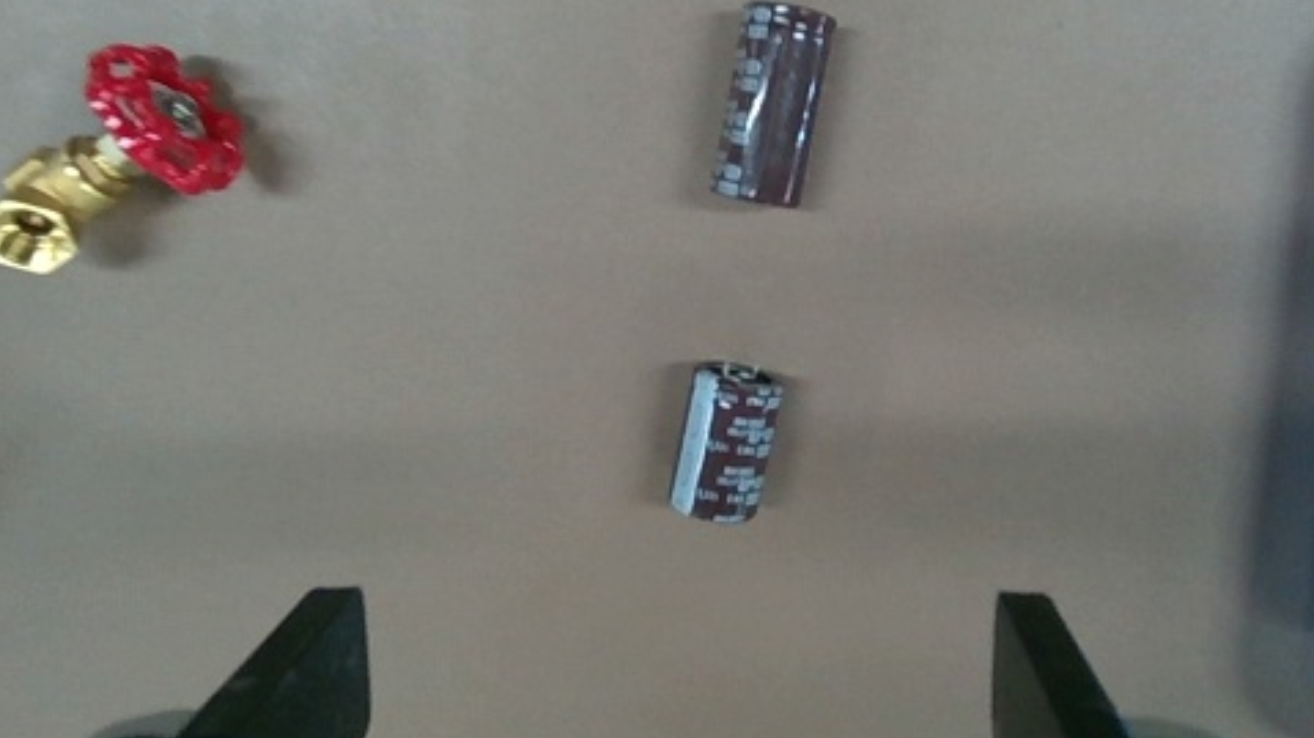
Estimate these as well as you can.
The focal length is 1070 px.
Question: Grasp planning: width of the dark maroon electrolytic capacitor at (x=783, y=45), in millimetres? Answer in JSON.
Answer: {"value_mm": 26}

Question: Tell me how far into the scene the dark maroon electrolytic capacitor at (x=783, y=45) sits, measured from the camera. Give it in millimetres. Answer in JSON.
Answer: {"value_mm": 322}

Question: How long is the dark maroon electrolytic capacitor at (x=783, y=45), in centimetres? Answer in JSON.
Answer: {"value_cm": 6.0}

